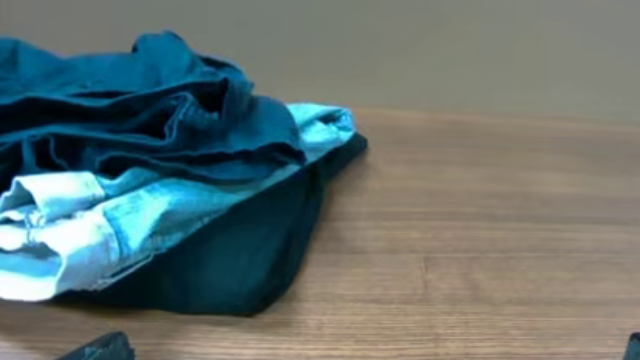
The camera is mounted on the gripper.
Q: In this picture, how far from the camera is the point at (x=163, y=190)? I need it in cm. Leave out the unit.
A: 32
Q: In this picture, how far from the camera is the point at (x=229, y=3)? I need it in cm. Leave out the unit.
A: 57
Q: In this picture, how far from the camera is the point at (x=475, y=23)? I need it in cm. Leave out the unit.
A: 56
Q: In this picture, how far from the camera is the point at (x=370, y=238)? I need it in cm. Leave out the unit.
A: 40
Q: In this picture, how far from the camera is the point at (x=565, y=286)? I need it in cm. Leave out the unit.
A: 36
Q: In this picture, how far from the camera is the point at (x=200, y=226)? I need it in cm. Leave out the unit.
A: 34
Q: What is the depth value of the point at (x=235, y=204)? I need it in cm. Leave out the unit.
A: 36
